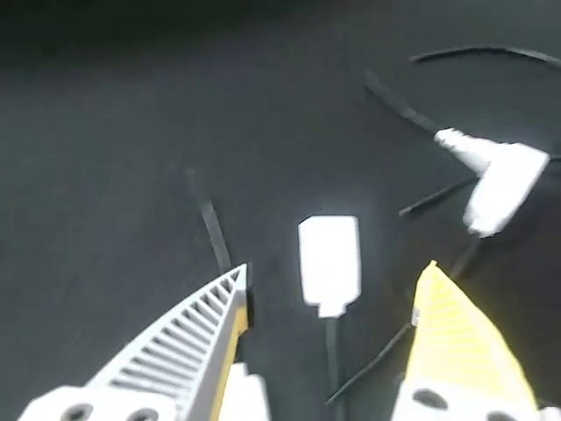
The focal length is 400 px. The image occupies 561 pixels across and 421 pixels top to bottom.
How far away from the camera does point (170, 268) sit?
0.245 m

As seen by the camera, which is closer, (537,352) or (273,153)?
(537,352)

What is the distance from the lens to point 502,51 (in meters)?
0.299

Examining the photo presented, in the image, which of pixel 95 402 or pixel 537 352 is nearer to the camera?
pixel 95 402

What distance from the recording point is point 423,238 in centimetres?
24.4

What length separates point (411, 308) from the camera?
0.228 m

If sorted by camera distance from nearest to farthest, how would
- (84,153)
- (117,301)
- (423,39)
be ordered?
(117,301) → (84,153) → (423,39)

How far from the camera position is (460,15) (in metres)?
0.315

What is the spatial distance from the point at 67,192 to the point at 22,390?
0.402ft

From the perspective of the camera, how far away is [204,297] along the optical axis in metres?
0.107

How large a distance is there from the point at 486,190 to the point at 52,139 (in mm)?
290

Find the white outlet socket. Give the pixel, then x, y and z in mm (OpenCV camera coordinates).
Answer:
[330, 254], at (34, 27, 223)

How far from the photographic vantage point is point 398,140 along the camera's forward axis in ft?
0.896

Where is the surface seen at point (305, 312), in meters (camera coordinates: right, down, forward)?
(0.020, 0.062, 0.230)

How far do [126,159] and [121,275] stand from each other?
3.29 inches

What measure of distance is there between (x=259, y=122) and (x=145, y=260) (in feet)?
0.402

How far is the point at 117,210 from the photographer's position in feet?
0.864

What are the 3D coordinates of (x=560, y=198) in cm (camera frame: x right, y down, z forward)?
(18.1, -0.5, 25.0)
